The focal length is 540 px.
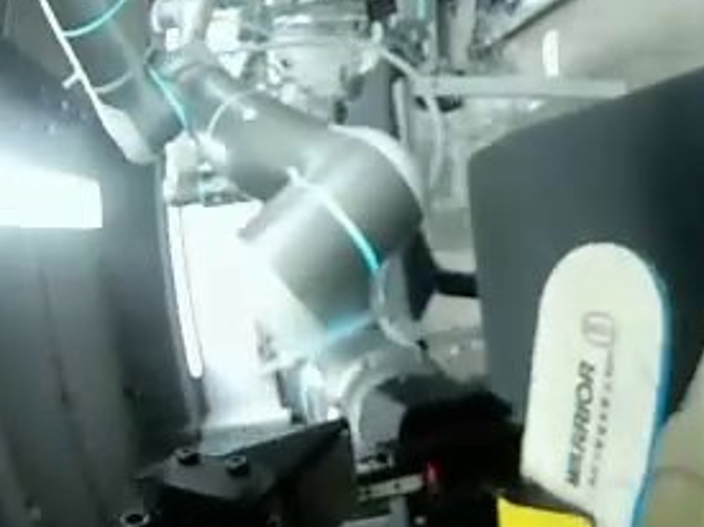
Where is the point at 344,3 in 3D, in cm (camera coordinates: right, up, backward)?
(-16.7, 183.6, -361.7)

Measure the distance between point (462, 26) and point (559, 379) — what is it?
2.897 meters

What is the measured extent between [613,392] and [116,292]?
17.764 feet

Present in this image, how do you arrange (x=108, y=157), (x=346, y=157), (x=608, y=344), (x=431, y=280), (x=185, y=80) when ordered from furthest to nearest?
(x=108, y=157)
(x=431, y=280)
(x=185, y=80)
(x=346, y=157)
(x=608, y=344)

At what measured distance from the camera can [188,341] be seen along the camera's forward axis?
206.66 inches

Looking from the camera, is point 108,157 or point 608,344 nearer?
point 608,344

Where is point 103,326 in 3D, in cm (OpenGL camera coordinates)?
(-241.8, -57.8, -474.0)

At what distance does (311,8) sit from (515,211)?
3469 millimetres

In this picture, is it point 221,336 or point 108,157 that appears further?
point 221,336

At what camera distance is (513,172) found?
1.960 ft

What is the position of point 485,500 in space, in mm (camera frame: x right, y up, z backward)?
(61, -123, -256)

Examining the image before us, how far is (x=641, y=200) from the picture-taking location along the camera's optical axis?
359mm

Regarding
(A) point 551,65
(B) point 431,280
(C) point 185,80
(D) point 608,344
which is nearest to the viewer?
(D) point 608,344

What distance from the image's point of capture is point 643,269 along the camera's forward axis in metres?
0.150

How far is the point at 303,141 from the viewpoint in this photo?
0.445 m

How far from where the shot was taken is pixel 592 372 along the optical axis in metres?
0.174

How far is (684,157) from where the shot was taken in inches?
11.86

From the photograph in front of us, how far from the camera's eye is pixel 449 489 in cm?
25.1

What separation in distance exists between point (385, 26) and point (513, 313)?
304.4 centimetres

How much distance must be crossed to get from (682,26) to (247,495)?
1488 mm

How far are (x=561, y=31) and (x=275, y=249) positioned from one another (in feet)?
5.785

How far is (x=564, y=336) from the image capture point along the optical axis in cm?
18.7

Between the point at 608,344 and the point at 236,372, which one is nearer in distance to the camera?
the point at 608,344
